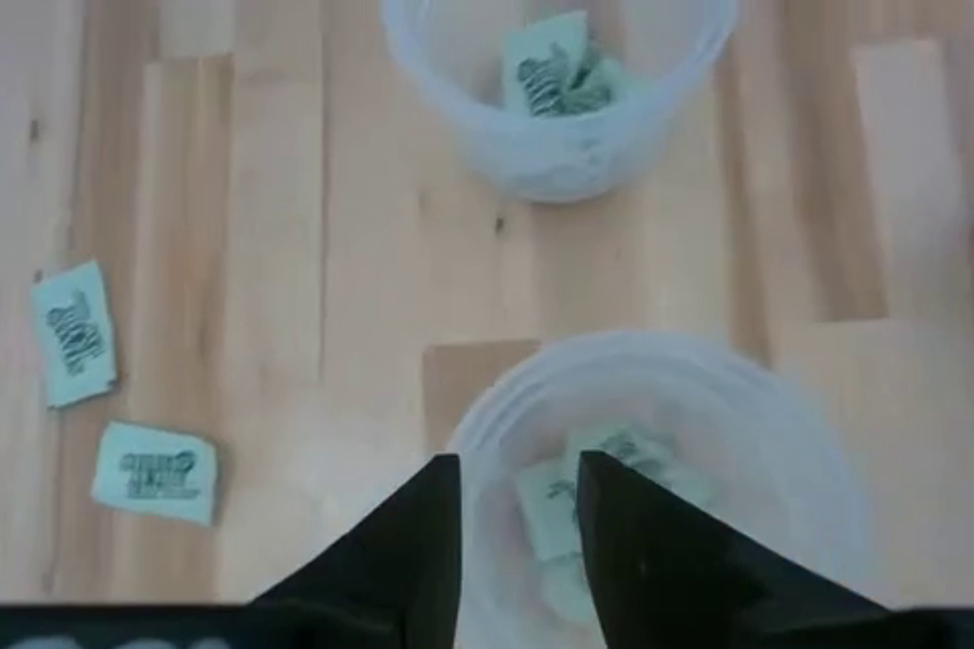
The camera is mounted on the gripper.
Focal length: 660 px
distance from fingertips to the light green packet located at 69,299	26.9 cm
